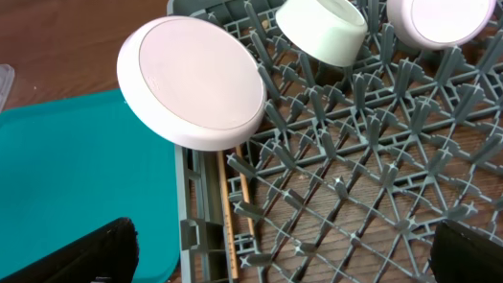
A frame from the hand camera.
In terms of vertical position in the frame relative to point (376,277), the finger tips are further up.
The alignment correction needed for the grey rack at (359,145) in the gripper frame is 9 cm to the right and 12 cm down.
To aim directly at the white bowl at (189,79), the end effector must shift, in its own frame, down.
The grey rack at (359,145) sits 31 cm from the gripper's fingertips.
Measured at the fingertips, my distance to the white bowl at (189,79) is 29 cm.
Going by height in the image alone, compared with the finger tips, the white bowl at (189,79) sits higher.
